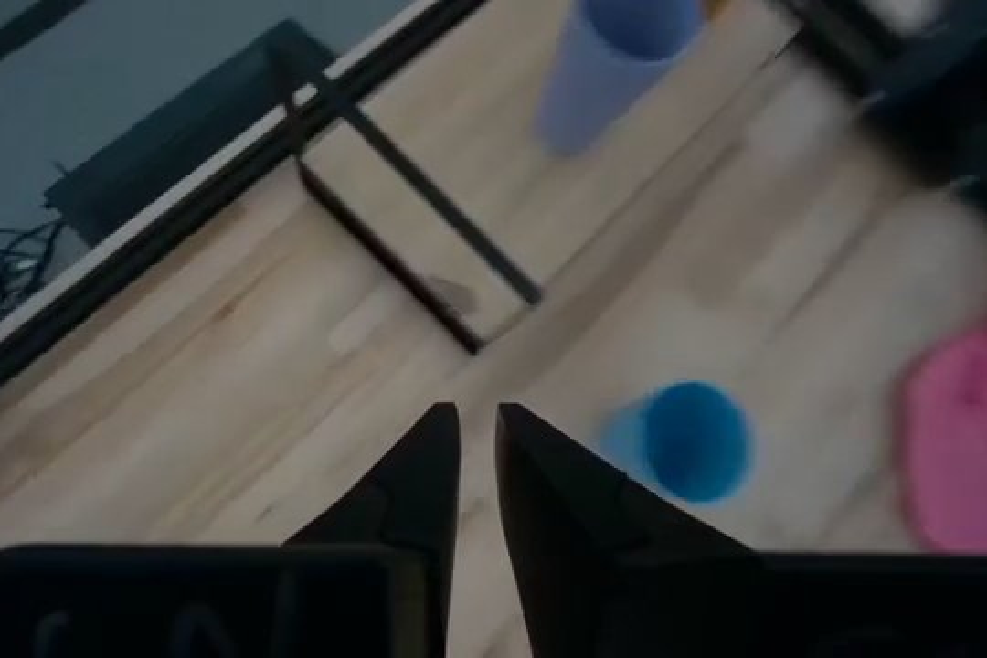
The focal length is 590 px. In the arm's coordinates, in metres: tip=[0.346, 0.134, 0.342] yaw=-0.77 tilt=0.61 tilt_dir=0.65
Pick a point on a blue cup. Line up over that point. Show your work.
Blue cup: pixel (677, 437)
Going straight down, the gripper lands at: (397, 477)
Offset right in the picture ≈ 0.203 m
Offset up in the picture ≈ 0.026 m
Picture right, in the arm's axes = (cos(yaw), sin(yaw)) = (cos(-0.77), sin(-0.77)) = (0.718, -0.696)
Picture up, in the arm's axes = (-sin(yaw), cos(yaw)) = (0.696, 0.718)
Move = offset right · picture right + offset up · picture up = 0.203 · (0.718, -0.696) + 0.026 · (0.696, 0.718) = (0.164, -0.123) m
New position = tip + move = (0.346, 0.134) + (0.164, -0.123) = (0.510, 0.011) m
Length of the move = √(0.164² + (-0.123)²) = 0.205 m
Lined up to begin with (within 0.02 m)? 0.205 ≥ 0.02, so no
